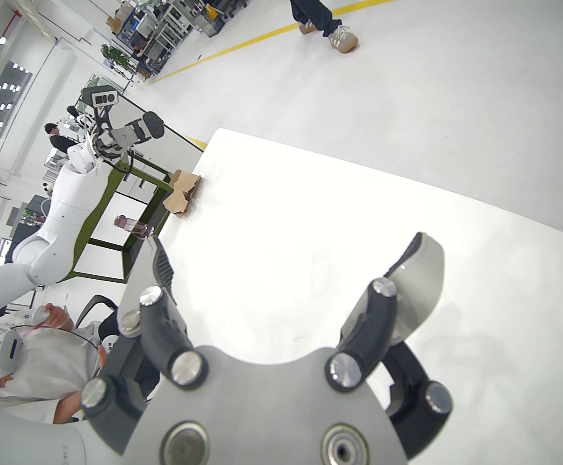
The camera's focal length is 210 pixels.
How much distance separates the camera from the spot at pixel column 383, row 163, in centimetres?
From the lens, the spot at pixel column 383, row 163 is about 98.7cm away.
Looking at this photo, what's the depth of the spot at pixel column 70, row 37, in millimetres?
The spot at pixel column 70, row 37 is at a depth of 4235mm.
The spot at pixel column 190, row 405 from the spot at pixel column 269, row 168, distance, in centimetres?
The actual distance between the spot at pixel column 190, row 405 and the spot at pixel column 269, row 168 is close to 48.1cm.
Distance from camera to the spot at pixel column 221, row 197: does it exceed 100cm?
Nope
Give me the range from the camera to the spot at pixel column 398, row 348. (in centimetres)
Seen from the camera, the spot at pixel column 398, row 348 lies at a depth of 8.0cm.
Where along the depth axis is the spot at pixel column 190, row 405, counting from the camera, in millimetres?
The z-distance from the camera to the spot at pixel column 190, row 405 is 48mm.
